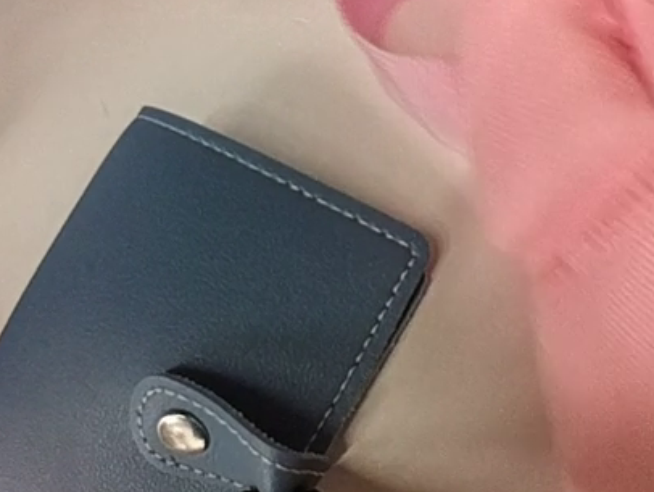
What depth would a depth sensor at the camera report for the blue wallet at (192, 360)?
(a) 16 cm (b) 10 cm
(b) 10 cm
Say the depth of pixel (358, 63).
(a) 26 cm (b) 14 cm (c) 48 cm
(b) 14 cm
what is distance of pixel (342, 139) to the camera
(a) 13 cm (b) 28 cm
(a) 13 cm
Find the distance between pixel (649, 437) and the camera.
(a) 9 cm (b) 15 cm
(a) 9 cm
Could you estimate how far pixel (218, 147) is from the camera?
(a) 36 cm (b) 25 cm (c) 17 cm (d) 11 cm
(d) 11 cm
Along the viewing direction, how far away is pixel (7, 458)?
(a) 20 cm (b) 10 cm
(b) 10 cm
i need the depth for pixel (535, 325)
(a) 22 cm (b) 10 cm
(b) 10 cm
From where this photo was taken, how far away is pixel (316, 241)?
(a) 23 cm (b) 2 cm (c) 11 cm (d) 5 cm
(c) 11 cm
